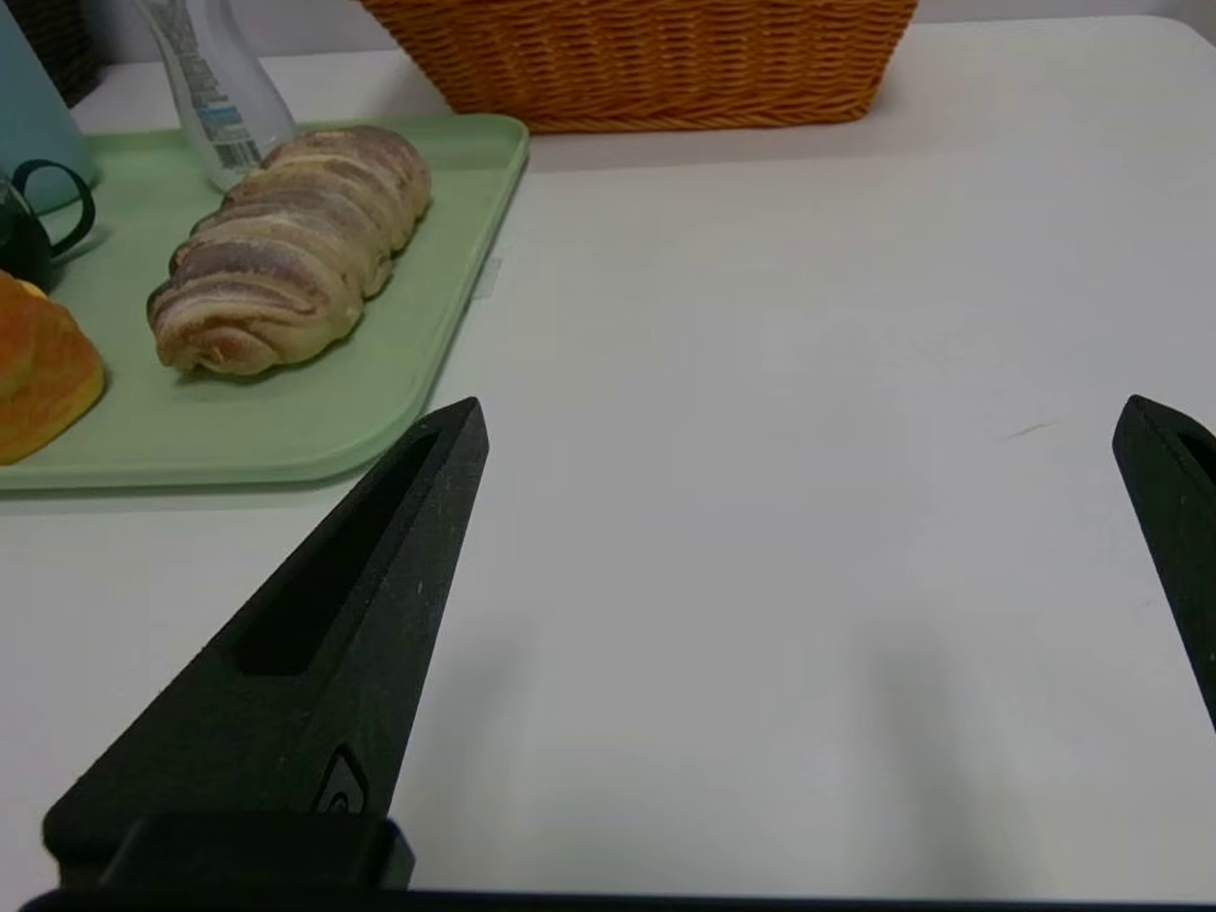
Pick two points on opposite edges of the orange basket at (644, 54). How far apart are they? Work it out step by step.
Physical span ≈ 24.7 cm
Edge pixels: (417, 65), (887, 65)
Span in pixels = 887 − 417 = 470 px
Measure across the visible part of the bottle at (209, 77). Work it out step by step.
Physical span ≈ 4.0 cm
Edge pixels: (174, 96), (253, 56)
Span in pixels = √((253 − 174)² + (96 − 56)²) = 89 px
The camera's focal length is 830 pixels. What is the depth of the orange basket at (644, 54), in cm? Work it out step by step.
Distance from the camera = focal length × physical span / span in pixels = 830 × 24.7 / 470 = 43.6 cm
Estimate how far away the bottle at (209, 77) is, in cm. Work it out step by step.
Distance from the camera = focal length × physical span / span in pixels = 830 × 4.0 / 89 = 37.3 cm
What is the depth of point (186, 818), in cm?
6.2
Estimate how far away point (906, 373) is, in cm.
28.4
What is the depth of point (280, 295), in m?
0.28
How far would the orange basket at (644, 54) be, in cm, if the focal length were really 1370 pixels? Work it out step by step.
Distance from the camera = focal length × physical span / span in pixels = 1370 × 24.7 / 470 = 72.0 cm
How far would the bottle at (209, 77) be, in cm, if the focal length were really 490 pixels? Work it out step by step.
Distance from the camera = focal length × physical span / span in pixels = 490 × 4.0 / 89 = 22.0 cm
